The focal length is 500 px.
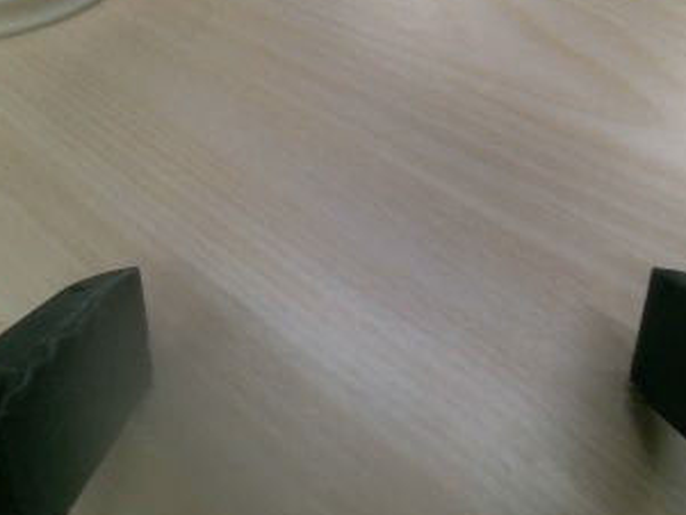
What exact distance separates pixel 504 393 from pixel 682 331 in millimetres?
34

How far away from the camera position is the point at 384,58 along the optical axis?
0.447 feet

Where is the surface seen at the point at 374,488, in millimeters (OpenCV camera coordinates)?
(6, 42, 90)

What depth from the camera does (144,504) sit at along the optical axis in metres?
0.09

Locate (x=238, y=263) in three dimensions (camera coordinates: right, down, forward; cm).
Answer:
(-2.3, 0.1, 11.0)

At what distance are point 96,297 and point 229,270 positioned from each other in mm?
40

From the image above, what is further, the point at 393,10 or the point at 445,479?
the point at 393,10

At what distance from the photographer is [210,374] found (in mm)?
99

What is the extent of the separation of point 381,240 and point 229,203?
3.7 cm

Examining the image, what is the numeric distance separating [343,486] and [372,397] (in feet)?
0.06

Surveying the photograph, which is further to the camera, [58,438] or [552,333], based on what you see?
[552,333]

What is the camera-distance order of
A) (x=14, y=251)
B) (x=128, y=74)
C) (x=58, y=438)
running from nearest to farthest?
1. (x=58, y=438)
2. (x=14, y=251)
3. (x=128, y=74)

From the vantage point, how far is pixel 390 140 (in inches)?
4.88

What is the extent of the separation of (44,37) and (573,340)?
15.8cm

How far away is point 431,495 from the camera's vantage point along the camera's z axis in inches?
3.51

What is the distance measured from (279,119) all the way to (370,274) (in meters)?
0.05

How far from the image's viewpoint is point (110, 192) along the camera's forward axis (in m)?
0.12

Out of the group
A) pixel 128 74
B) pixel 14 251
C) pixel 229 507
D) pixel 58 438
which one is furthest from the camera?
pixel 128 74

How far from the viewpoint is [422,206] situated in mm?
116

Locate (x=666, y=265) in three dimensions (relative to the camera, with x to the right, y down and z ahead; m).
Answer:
(0.072, 0.002, 0.109)

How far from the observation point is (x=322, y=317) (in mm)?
104

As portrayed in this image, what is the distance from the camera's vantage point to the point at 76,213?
115 mm

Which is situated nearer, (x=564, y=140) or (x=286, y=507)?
(x=286, y=507)
